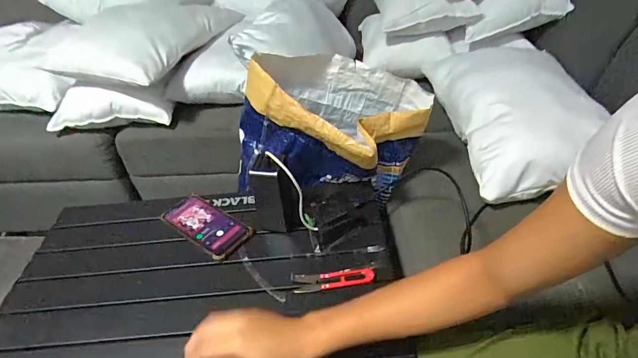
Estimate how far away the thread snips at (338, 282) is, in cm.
57.4
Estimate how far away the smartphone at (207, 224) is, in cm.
67.2
